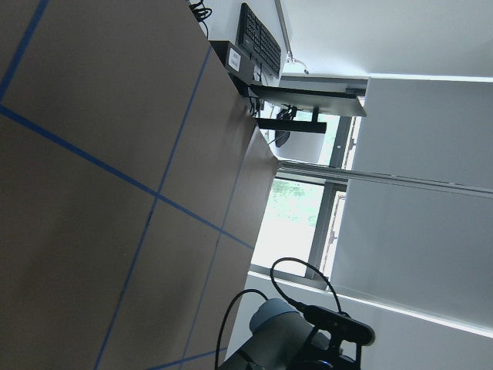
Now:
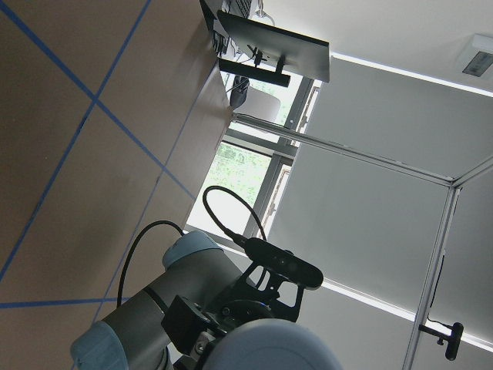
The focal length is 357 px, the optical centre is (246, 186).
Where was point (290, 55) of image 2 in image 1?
[323, 107]
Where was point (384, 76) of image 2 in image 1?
[427, 87]
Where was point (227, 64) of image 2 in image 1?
[266, 122]
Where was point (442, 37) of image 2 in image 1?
[482, 40]
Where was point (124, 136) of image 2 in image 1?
[184, 215]
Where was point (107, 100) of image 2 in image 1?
[167, 192]
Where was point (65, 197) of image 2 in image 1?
[143, 281]
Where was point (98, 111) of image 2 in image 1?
[161, 203]
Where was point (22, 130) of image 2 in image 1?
[105, 239]
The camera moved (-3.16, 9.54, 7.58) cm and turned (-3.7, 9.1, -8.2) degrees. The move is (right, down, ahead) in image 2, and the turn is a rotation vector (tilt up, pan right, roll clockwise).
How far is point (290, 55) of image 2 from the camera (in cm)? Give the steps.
Same point in image 1: (323, 107)
Lens distortion: small
Without the rotation = (323, 107) rotated by (3.7, -9.1, 8.2) degrees = (278, 92)
Disparity in y = 92 − 55 = 37 px
Pixels from centre = 92 − 186 = -94 px
Depth = (focal length × move down − pixels from centre × move ahead) ÷ disparity = (357 × 9.54 − (-94) × 7.58) ÷ 37 = (3405.78 − (-712.52)) ÷ 37 = 4118.3 ÷ 37 = 111.3 cm
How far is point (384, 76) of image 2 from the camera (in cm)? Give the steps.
Same point in image 1: (427, 87)
Lens distortion: small
Without the rotation = (427, 87) rotated by (3.7, -9.1, 8.2) degrees = (376, 91)
Disparity in y = 91 − 76 = 15 px
Pixels from centre = 91 − 186 = -95 px
Depth = (focal length × move down − pixels from centre × move ahead) ÷ disparity = (357 × 9.54 − (-95) × 7.58) ÷ 15 = (3405.78 − (-720.1)) ÷ 15 = 4125.88 ÷ 15 = 275.1 cm
